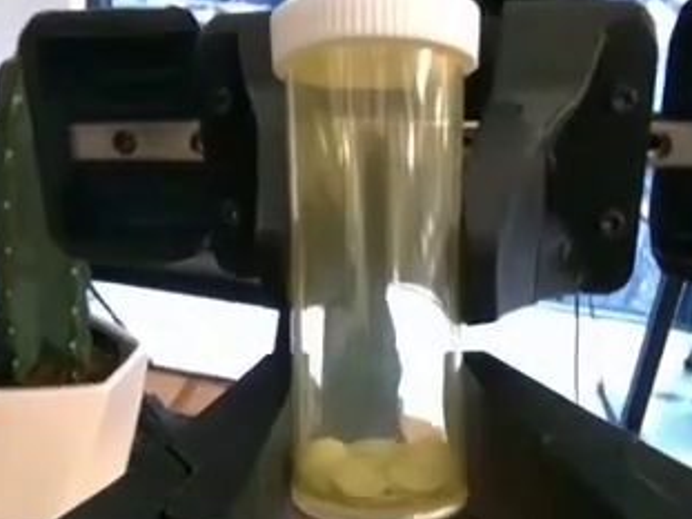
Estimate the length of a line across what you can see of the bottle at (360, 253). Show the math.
Actual size ≈ 2.2 cm
Opposite edges: (290, 253), (457, 253)
Size in the image = 457 - 290 = 167 px
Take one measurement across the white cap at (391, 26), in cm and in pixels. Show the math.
Actual size ≈ 2.8 cm
Opposite edges: (270, 28), (479, 25)
Size in the image = sqrt((479 - 270)^2 + (28 - 25)^2) = 209 px
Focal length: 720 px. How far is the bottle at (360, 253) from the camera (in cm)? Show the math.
Distance = focal length * actual size / size in the image = 720 * 2.2 / 167 = 9.5 cm
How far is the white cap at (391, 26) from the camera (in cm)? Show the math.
Distance = focal length * actual size / size in the image = 720 * 2.8 / 209 = 9.6 cm
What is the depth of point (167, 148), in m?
0.186
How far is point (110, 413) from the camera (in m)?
0.498
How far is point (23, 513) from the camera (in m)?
0.501
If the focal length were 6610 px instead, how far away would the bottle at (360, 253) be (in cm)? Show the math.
Distance = focal length * actual size / size in the image = 6610 * 2.2 / 167 = 87.1 cm
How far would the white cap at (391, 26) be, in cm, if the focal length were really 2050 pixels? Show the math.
Distance = focal length * actual size / size in the image = 2050 * 2.8 / 209 = 27.5 cm
